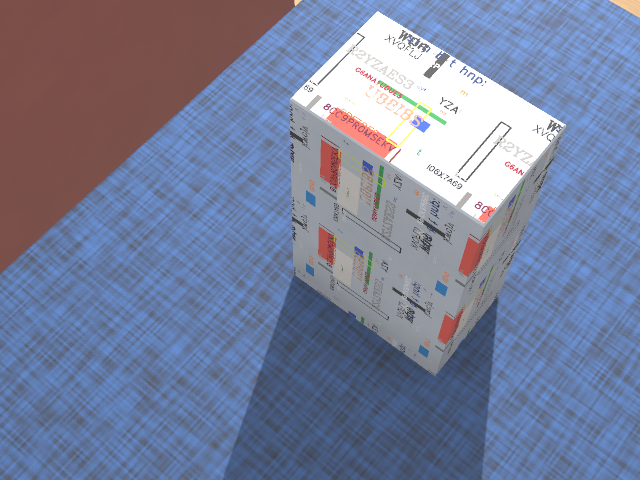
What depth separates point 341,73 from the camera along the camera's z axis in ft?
1.350

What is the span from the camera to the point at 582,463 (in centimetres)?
50.0

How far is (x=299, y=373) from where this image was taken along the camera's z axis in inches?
20.49

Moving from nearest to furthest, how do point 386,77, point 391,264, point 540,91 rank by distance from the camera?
point 386,77 → point 391,264 → point 540,91

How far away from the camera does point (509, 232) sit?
44.1cm

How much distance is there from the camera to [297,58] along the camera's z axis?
0.620 metres

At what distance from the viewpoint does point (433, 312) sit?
0.464 m

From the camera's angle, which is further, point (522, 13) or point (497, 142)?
point (522, 13)

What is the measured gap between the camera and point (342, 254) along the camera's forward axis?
0.484 meters

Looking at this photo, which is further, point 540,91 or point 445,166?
point 540,91

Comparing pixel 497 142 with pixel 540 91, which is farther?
pixel 540 91

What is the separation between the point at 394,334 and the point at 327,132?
0.488 ft

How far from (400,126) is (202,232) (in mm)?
194

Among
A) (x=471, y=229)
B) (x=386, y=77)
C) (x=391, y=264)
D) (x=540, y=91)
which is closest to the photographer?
(x=471, y=229)

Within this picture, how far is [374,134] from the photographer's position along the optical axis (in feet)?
1.303

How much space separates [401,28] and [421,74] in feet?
0.084

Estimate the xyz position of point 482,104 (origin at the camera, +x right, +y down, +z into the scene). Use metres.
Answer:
(0.067, -0.056, 0.405)

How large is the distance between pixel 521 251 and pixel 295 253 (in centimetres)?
13.1

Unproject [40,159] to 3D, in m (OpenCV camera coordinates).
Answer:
(-0.210, -0.061, 0.743)

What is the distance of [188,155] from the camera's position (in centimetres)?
58.5

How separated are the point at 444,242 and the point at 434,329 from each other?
0.082 metres

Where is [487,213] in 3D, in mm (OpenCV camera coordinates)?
(64, -10, 380)
